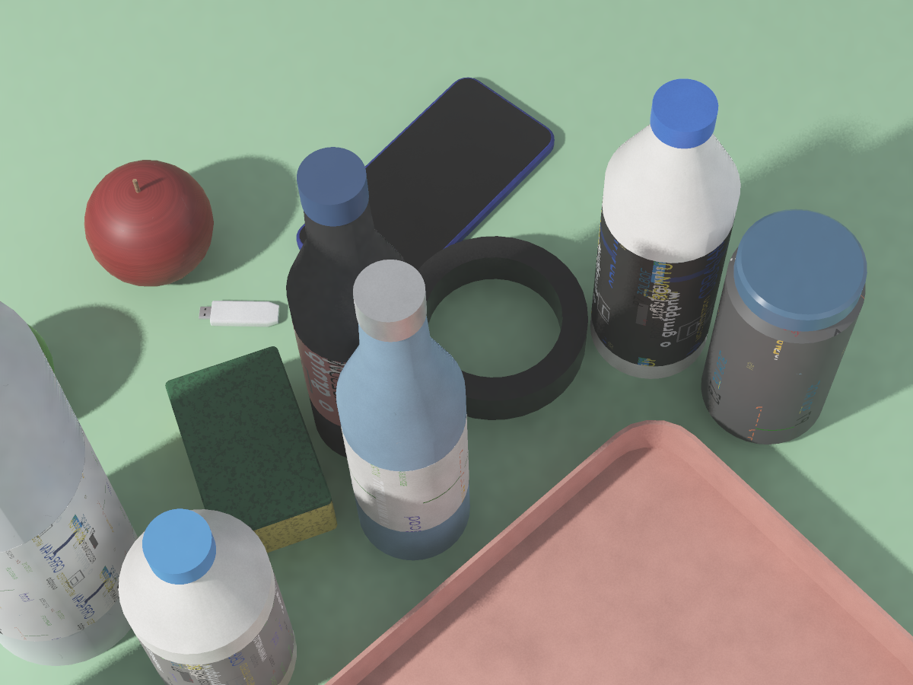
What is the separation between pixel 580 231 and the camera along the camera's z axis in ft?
3.181

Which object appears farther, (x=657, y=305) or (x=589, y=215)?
(x=589, y=215)

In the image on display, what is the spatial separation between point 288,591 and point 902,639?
1.025 feet

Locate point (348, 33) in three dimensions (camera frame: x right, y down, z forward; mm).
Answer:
(-68, -194, 1043)

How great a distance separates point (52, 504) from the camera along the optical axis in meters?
0.713

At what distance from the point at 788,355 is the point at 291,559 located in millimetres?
280

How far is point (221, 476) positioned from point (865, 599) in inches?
13.03

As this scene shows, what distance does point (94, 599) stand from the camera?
80.3 cm

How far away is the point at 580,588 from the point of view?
0.862m

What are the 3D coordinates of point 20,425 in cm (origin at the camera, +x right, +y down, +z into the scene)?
(-17.2, 3.3, 65.7)

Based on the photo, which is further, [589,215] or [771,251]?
[589,215]

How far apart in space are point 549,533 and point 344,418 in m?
0.168

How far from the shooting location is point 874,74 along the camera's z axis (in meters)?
1.019

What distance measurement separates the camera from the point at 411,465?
2.522 feet

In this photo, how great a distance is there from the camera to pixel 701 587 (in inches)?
33.91

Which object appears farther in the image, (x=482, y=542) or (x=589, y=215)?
(x=589, y=215)

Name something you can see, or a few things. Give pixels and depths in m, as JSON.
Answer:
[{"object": "phone", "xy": [451, 169], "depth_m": 0.983}, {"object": "sponge", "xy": [252, 448], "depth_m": 0.863}]

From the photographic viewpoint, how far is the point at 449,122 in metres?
0.999
